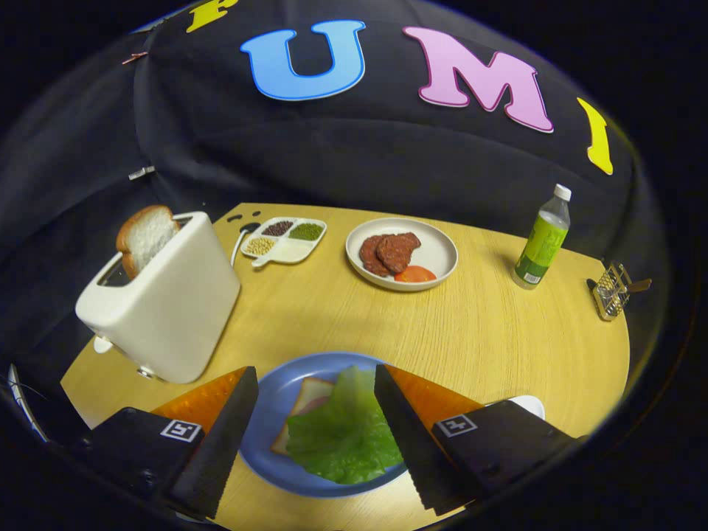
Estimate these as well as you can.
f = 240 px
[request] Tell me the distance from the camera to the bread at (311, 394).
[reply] Close to 8.7 inches.
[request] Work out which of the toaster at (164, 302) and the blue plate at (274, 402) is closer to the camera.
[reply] The toaster, by the look of it.
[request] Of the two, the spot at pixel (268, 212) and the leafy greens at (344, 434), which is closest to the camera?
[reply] The leafy greens at (344, 434).
